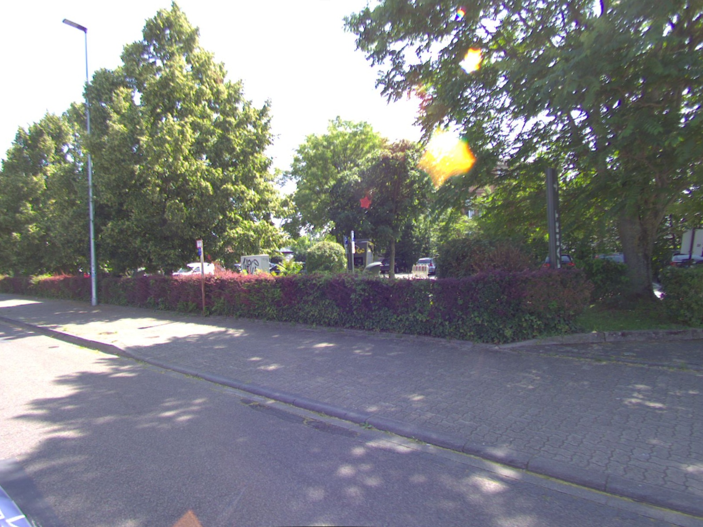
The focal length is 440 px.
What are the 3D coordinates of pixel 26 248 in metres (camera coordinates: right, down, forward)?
(-17.21, -0.77, 22.31)

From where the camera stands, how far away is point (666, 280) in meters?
7.94

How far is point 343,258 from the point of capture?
1778cm

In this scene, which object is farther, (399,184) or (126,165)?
(399,184)

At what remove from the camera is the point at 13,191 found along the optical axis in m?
23.7

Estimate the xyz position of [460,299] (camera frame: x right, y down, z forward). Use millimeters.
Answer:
(1774, 575, 7289)

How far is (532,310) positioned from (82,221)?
1663cm

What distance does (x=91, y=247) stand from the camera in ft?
57.9

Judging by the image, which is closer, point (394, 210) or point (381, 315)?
point (381, 315)

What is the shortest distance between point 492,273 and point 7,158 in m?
29.6

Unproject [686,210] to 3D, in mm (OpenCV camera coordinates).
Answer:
(8169, -1263, 11200)

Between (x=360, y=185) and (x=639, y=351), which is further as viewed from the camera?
(x=360, y=185)

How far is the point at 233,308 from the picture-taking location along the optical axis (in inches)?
434

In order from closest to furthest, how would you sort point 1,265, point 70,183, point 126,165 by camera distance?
point 126,165 → point 70,183 → point 1,265

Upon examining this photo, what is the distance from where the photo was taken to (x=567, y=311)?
23.3 ft

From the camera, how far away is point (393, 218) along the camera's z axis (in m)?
23.3

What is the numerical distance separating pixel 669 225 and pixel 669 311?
263 cm

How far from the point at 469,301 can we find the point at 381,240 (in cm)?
1881

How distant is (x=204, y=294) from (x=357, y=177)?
1414cm

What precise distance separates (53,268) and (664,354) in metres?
31.4

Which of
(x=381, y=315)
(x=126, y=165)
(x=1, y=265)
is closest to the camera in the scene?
(x=381, y=315)

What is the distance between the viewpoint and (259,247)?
50.4ft

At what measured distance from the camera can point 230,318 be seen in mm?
10983
